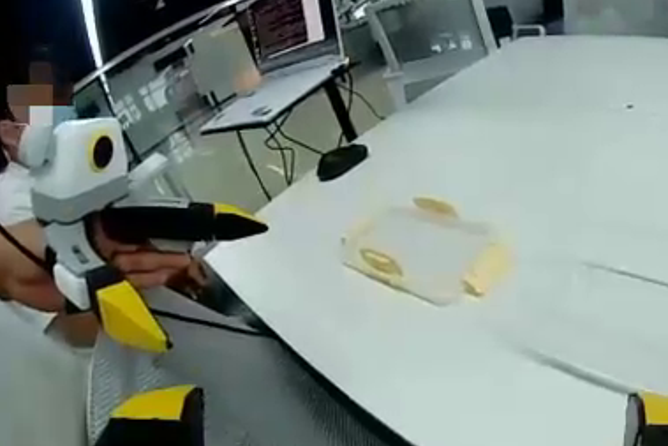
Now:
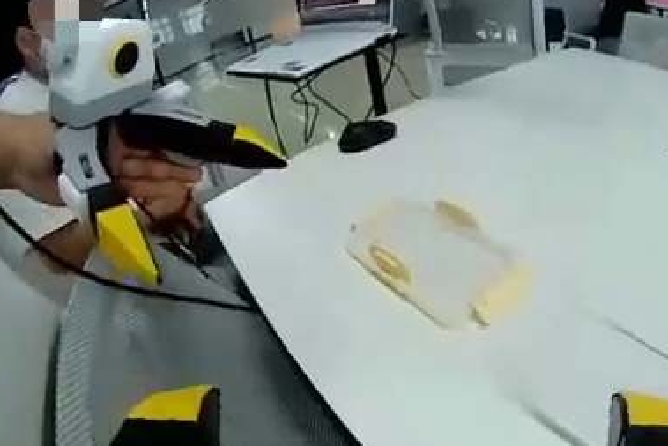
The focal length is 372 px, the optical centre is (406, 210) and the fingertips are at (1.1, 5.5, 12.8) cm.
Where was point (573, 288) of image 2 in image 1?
[554, 244]
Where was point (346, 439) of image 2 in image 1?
[366, 424]
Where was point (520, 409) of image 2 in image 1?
[525, 359]
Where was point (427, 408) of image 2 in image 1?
[438, 378]
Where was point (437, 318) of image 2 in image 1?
[434, 298]
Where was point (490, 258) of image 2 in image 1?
[474, 238]
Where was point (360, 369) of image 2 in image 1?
[371, 359]
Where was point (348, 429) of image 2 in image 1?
[366, 412]
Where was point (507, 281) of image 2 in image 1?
[491, 253]
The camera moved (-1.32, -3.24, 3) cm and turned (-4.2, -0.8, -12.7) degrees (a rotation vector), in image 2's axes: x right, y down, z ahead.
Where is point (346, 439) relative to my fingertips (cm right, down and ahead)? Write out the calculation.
Same point in image 1: (366, 424)
Lens distortion: too large to triangulate
Depth: about 24.8 cm
Right of the camera: about -4.7 cm
Down from the camera: about 17.9 cm
Offset = (right, down, depth) - fingertips = (-4.7, 17.9, 24.8) - (1.1, 5.5, 12.8) = (-5.8, 12.4, 12.0) cm
Between the fingers? no
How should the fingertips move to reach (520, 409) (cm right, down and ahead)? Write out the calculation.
Same point in image 1: (525, 359)
Lens distortion: too large to triangulate
Depth: about 23.6 cm
Right of the camera: about 8.4 cm
Down from the camera: about 14.7 cm
Offset = (right, down, depth) - fingertips = (8.4, 14.7, 23.6) - (1.1, 5.5, 12.8) = (7.3, 9.2, 10.8) cm
Between the fingers? no
